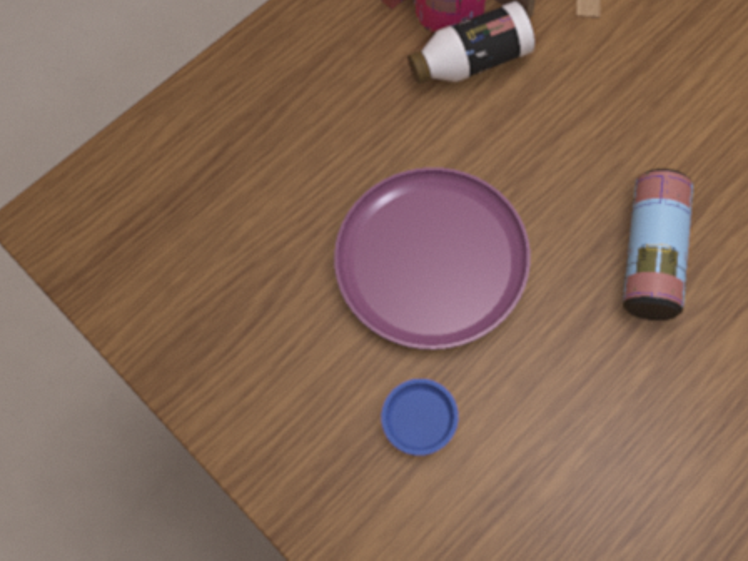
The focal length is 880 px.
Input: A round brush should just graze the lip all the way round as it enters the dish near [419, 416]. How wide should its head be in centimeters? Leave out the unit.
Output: 5.9
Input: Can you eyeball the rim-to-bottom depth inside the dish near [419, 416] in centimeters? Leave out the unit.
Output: 0.9
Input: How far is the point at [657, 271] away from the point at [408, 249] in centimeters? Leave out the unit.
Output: 23.1
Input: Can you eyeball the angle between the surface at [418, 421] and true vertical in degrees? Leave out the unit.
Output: 90
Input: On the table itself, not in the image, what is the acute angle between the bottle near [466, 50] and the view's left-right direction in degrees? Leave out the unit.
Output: 23
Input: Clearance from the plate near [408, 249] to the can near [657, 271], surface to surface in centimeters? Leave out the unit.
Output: 8.7
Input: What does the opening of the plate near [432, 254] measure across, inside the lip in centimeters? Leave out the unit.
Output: 17.6
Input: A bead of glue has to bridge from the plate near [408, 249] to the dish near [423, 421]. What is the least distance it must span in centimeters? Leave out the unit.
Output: 2.7
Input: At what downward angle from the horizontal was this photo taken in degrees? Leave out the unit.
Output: 69
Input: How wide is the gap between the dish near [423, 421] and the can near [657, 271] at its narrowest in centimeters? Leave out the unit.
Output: 17.4
